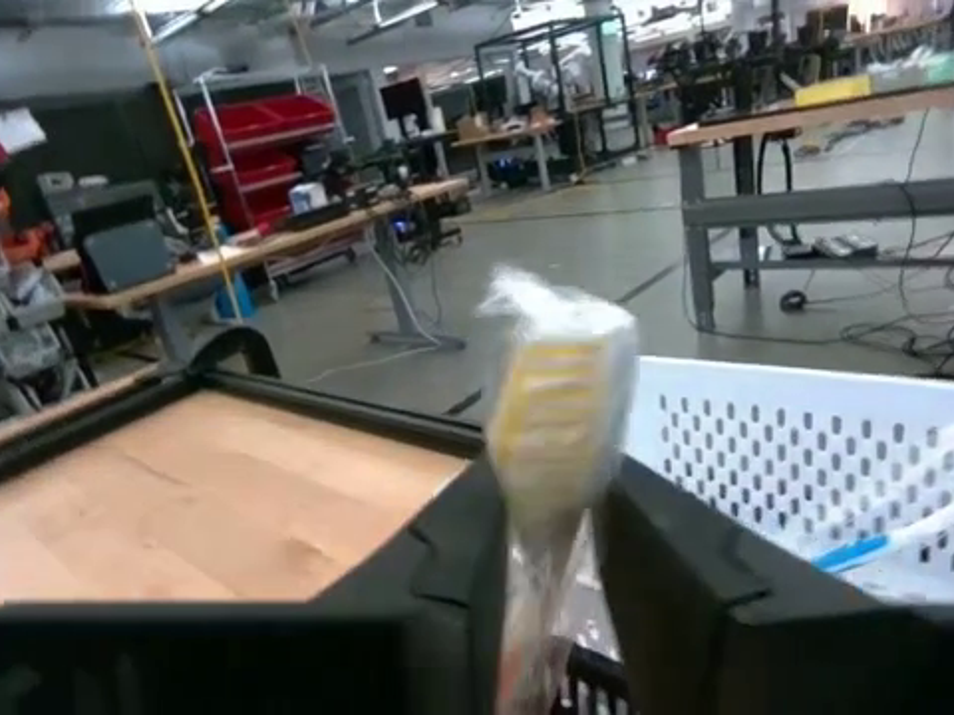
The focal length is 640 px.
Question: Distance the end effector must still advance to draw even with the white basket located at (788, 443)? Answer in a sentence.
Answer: Only counting the approach direction, the white basket located at (788, 443) is forward of the fingertip plane by 15.0 cm.

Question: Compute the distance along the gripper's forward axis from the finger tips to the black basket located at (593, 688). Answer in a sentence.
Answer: Projected onto the approach axis, the distance from the fingertips to the black basket located at (593, 688) comes to 5.1 cm.

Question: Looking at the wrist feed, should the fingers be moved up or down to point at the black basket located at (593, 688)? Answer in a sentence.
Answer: Judging by the wrist camera, the tool tip reaches alignment with the black basket located at (593, 688) by moving down.

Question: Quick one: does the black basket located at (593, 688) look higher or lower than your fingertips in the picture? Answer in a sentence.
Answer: The black basket located at (593, 688) is lower in the picture.

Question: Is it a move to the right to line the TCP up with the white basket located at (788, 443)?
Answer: yes

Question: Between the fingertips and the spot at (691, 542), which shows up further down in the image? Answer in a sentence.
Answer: In the image, the spot at (691, 542) appears further down.

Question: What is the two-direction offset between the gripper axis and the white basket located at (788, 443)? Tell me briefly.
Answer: Move 12.0 cm to the right and 7.5 cm down.

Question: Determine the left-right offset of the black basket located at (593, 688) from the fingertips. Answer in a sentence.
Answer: The left-right offset of the black basket located at (593, 688) with respect to the end effector is 2.3 cm to the right.

